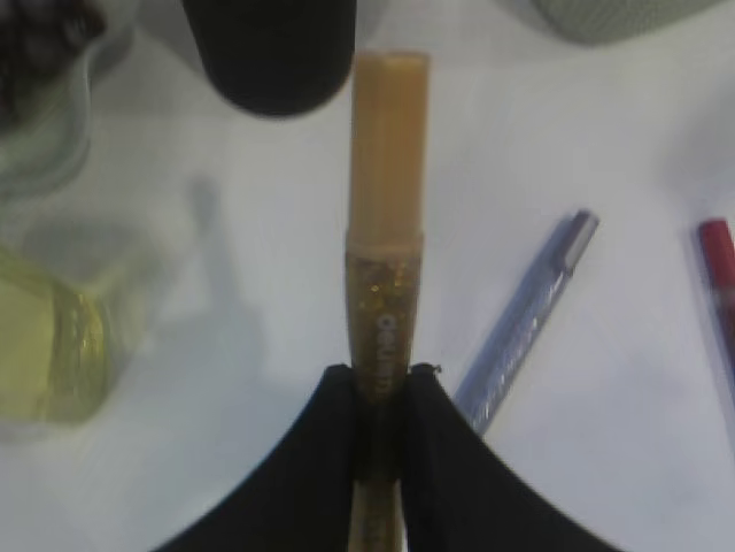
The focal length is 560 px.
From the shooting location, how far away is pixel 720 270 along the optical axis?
27.4 cm

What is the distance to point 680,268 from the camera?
280 mm

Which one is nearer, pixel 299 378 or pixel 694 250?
pixel 299 378

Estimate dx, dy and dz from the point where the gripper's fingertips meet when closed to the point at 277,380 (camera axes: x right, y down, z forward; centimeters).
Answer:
(-4.3, 2.3, 13.2)

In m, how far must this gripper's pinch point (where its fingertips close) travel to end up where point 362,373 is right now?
0.019

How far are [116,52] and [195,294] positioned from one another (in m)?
0.136

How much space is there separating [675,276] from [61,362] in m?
0.272

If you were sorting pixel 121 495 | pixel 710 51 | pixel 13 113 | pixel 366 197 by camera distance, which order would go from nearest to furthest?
pixel 366 197, pixel 121 495, pixel 13 113, pixel 710 51

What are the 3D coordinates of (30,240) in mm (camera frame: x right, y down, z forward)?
(-156, -8, 263)

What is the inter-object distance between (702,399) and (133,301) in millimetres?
264

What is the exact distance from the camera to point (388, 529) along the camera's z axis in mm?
117

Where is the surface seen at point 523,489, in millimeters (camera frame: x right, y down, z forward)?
(20, 31, 75)

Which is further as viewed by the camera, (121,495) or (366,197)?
(121,495)

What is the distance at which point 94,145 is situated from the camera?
0.278m

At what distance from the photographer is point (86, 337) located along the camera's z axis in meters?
0.227

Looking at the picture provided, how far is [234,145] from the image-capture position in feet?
0.928

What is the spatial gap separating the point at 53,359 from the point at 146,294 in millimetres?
66

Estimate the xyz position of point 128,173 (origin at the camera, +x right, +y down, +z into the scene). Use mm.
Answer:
(-116, -41, 275)

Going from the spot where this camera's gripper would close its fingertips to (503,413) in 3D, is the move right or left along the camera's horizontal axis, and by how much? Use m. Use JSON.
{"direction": "right", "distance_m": 0.059}

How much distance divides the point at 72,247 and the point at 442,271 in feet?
0.568

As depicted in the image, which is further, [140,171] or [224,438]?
[140,171]

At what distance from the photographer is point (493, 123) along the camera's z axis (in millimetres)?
295

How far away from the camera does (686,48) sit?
31.5 centimetres

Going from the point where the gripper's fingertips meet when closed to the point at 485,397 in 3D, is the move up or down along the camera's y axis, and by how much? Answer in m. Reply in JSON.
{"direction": "down", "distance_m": 0.030}

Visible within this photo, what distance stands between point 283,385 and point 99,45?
17.1 cm

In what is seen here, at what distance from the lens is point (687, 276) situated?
27.9 centimetres

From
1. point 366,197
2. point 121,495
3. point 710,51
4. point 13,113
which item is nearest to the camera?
point 366,197
